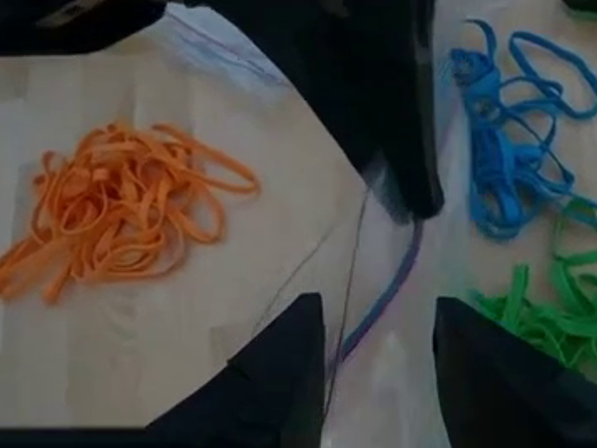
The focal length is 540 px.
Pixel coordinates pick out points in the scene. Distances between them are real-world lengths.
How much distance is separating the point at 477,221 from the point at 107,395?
0.752 feet

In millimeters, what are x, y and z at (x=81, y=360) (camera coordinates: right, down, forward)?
(-125, 78, 317)

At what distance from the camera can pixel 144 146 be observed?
354 millimetres

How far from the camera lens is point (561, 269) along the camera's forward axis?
0.284 meters

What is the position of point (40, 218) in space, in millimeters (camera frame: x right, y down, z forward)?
(-164, -4, 353)

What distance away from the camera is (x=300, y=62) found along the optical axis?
0.118m

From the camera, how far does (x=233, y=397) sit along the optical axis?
0.066 m

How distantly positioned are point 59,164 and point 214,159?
106mm

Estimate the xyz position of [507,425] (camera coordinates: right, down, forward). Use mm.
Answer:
(26, 25, 66)

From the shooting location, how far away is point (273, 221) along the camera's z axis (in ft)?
1.094

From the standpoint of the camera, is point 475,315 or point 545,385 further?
point 475,315

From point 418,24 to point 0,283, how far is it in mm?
321

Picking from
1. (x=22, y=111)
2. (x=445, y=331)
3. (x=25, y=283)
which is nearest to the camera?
(x=445, y=331)

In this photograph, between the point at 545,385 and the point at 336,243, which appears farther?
the point at 336,243

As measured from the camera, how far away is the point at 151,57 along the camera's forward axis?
0.410m

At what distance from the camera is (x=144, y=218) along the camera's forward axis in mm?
333

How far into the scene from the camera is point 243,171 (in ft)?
1.147

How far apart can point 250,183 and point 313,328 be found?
0.873 ft

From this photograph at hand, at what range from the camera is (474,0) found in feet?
1.240

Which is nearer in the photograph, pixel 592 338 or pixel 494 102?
pixel 592 338

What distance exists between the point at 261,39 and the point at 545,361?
8.5 centimetres

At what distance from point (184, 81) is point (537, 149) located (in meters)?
0.243

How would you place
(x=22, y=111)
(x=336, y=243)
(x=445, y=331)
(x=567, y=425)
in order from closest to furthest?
(x=567, y=425) < (x=445, y=331) < (x=336, y=243) < (x=22, y=111)
